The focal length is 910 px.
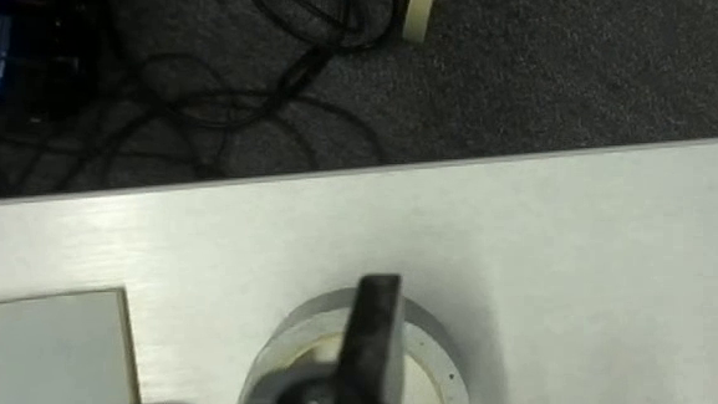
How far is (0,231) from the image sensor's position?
44.9cm

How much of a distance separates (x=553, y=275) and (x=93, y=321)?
0.717 feet

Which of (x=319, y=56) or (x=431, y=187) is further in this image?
(x=319, y=56)

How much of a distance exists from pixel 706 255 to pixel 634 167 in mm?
56

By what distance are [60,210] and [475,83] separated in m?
0.735

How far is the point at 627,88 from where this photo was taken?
109.3 cm

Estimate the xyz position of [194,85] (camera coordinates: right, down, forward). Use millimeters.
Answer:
(-198, -144, 1146)

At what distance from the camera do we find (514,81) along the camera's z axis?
1.104 m

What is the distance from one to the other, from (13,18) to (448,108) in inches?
19.34

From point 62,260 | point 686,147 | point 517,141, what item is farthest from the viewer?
point 517,141

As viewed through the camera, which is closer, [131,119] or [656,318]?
[656,318]

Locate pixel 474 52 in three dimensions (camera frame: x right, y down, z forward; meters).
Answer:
(0.142, -0.183, 1.104)

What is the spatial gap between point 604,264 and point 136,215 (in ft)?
0.728

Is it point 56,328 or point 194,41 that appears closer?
point 56,328

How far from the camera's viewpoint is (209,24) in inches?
44.70

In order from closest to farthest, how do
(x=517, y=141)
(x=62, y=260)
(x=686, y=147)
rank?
(x=686, y=147) → (x=62, y=260) → (x=517, y=141)

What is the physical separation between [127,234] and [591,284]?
22.1cm

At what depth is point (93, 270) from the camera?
448 millimetres

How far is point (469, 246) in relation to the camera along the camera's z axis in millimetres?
431

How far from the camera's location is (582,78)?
1096 mm

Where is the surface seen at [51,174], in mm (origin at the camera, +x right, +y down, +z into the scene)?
(-375, -34, 1182)

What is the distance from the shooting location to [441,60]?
110.9 cm

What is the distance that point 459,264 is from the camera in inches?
17.03
